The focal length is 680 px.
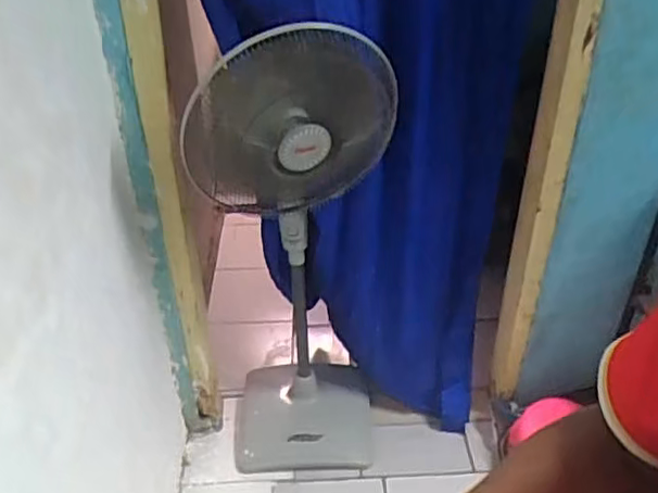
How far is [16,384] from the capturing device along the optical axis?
1.348 m

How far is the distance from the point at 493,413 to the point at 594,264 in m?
0.467

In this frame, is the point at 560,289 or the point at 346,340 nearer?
the point at 560,289

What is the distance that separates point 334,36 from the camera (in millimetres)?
1150

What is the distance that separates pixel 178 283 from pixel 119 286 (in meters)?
0.159

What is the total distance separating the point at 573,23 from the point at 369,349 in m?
1.008

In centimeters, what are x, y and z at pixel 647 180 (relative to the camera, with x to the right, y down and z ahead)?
(72.3, -14.9, 153.2)

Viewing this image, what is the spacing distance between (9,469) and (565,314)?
131.0 cm

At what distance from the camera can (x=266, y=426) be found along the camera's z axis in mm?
1801

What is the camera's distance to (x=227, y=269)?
2.127 metres

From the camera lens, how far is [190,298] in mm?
1634

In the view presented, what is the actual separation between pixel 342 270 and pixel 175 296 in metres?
0.406

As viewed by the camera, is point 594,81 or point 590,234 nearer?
point 594,81

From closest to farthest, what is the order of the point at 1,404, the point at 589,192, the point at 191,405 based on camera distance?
the point at 1,404
the point at 589,192
the point at 191,405

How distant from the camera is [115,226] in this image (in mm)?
1361

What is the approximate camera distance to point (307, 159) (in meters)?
1.250

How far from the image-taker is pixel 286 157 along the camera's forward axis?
4.085ft

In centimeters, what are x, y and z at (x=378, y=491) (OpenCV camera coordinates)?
(12.4, 61.6, 169.9)

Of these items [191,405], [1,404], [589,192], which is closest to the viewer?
[1,404]

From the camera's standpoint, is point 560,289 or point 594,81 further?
point 560,289

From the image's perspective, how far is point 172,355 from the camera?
5.436 feet

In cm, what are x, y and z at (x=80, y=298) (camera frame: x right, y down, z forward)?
(-51.6, 10.7, 140.5)

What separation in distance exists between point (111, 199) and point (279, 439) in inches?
31.89
